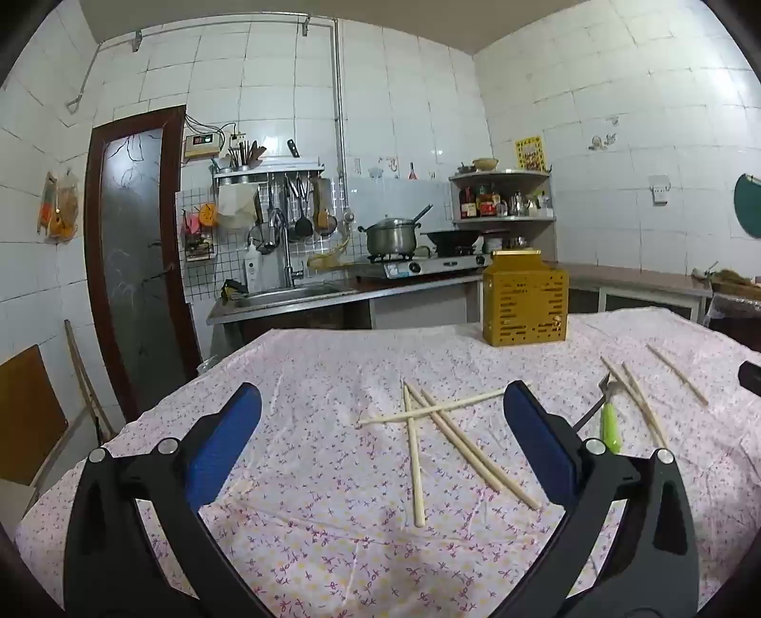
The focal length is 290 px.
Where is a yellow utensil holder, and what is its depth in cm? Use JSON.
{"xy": [524, 293], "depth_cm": 46.4}
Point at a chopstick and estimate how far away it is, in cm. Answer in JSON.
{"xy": [466, 402], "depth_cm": 31.6}
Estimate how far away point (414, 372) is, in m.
0.412
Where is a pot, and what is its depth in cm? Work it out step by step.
Pixel: (389, 236)
Opposite edges: (395, 218), (406, 254)
Span in pixels = sqrt((406 - 395)^2 + (254 - 218)^2) = 38 px
Physical span ≈ 18.0 cm
Distance = focal length * physical span / span in pixels = 290 * 18.0 / 38 = 137.4 cm
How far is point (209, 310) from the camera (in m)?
1.364
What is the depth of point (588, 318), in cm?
54.8
